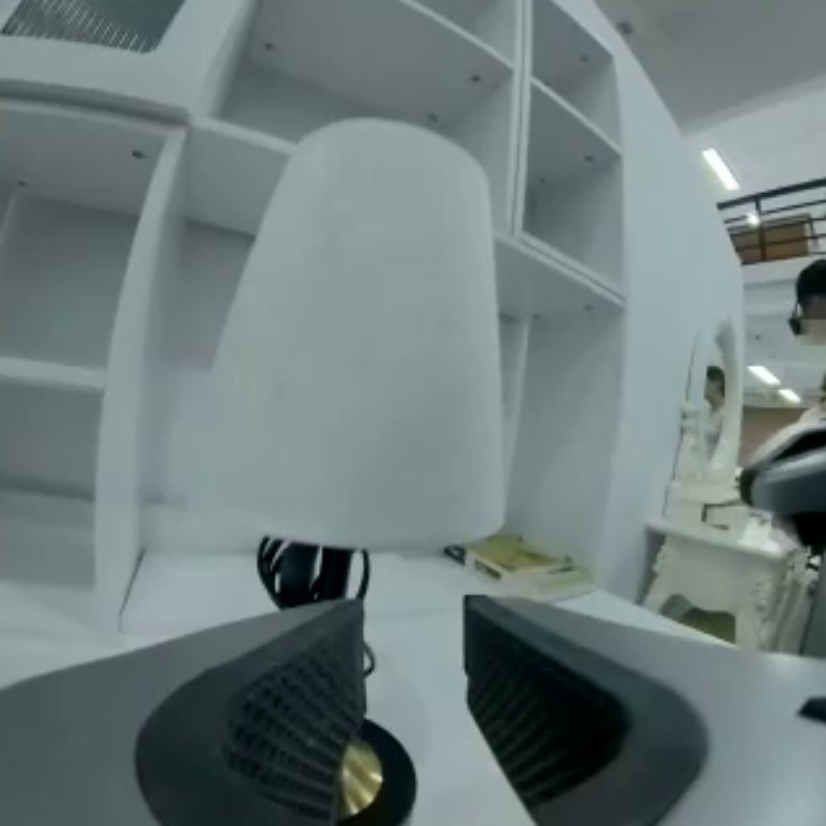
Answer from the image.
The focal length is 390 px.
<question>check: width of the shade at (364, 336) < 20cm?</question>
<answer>Yes</answer>
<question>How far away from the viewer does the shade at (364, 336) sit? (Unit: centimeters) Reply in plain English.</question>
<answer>The shade at (364, 336) lies at roughly 12.9cm from the camera.</answer>
